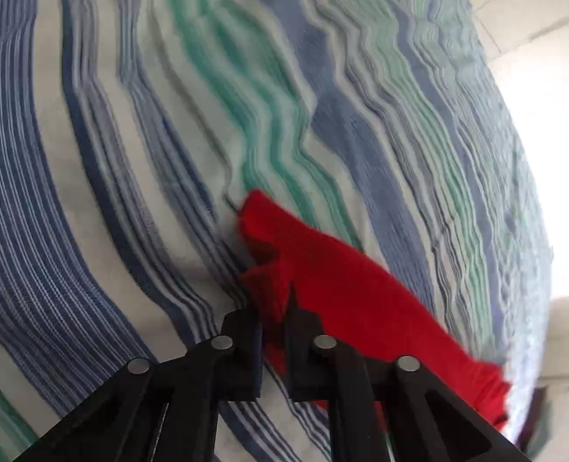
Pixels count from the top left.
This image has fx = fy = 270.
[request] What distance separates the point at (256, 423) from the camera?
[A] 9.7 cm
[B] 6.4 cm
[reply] [A]
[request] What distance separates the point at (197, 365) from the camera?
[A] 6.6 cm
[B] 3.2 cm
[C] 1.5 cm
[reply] [A]
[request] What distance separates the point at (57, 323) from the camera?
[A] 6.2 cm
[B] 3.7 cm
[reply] [A]
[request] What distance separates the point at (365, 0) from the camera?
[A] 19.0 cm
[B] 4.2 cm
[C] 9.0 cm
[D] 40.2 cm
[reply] [A]
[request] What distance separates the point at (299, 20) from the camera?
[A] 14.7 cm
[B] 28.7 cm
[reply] [A]
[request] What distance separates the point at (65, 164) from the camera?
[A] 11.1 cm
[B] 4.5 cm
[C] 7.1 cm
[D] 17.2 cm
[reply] [C]
